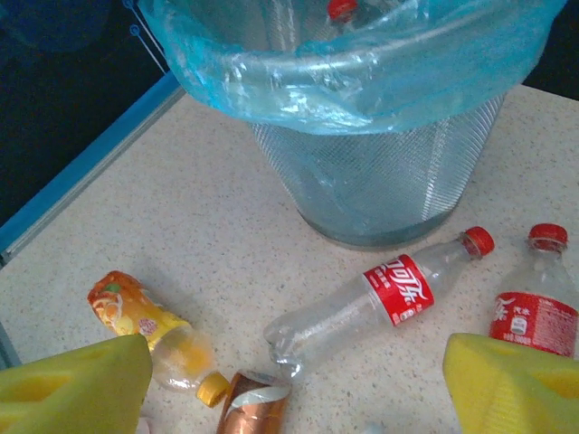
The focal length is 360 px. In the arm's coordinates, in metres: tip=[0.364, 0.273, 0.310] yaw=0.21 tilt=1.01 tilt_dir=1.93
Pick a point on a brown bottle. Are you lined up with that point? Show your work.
Brown bottle: pixel (258, 402)
Going straight down, the gripper lands at: (368, 407)
Offset right in the image ≈ -0.091 m
Offset up in the image ≈ 0.003 m
Image right, in the arm's axes = (cos(yaw), sin(yaw)) = (cos(0.21), sin(0.21)) = (0.978, 0.208)
Image up, in the arm's axes = (-sin(yaw), cos(yaw)) = (-0.208, 0.978)
Move = offset right × image right + offset up × image up = -0.091 × (0.978, 0.208) + 0.003 × (-0.208, 0.978) = (-0.090, -0.016) m
Goal = tip + move = (0.364, 0.273) + (-0.090, -0.016) = (0.274, 0.257) m
Length of the move = √((-0.090)² + (-0.016)²) = 0.091 m
Lined up (within 0.02 m)? 0.091 ≥ 0.02, so no
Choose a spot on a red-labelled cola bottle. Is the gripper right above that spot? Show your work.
Red-labelled cola bottle: pixel (389, 298)
Going straight down, the gripper lands at: (368, 407)
Offset right in the image ≈ 0.034 m
Offset up in the image ≈ 0.086 m
Image right, in the arm's axes = (cos(yaw), sin(yaw)) = (cos(0.21), sin(0.21)) = (0.978, 0.208)
Image up, in the arm's axes = (-sin(yaw), cos(yaw)) = (-0.208, 0.978)
Move = offset right × image right + offset up × image up = 0.034 × (0.978, 0.208) + 0.086 × (-0.208, 0.978) = (0.015, 0.091) m
Goal = tip + move = (0.364, 0.273) + (0.015, 0.091) = (0.379, 0.364) m
Length of the move = √(0.015² + 0.091²) = 0.092 m
Lined up (within 0.02 m)? 0.092 ≥ 0.02, so no
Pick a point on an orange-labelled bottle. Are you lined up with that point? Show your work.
Orange-labelled bottle: pixel (145, 321)
Going straight down, the gripper lands at: (368, 407)
Offset right in the image ≈ -0.223 m
Offset up in the image ≈ 0.084 m
Image right, in the arm's axes = (cos(yaw), sin(yaw)) = (cos(0.21), sin(0.21)) = (0.978, 0.208)
Image up, in the arm's axes = (-sin(yaw), cos(yaw)) = (-0.208, 0.978)
Move = offset right × image right + offset up × image up = -0.223 × (0.978, 0.208) + 0.084 × (-0.208, 0.978) = (-0.236, 0.036) m
Goal = tip + move = (0.364, 0.273) + (-0.236, 0.036) = (0.128, 0.309) m
Length of the move = √((-0.236)² + 0.036²) = 0.239 m
Lined up (within 0.02 m)? 0.239 ≥ 0.02, so no
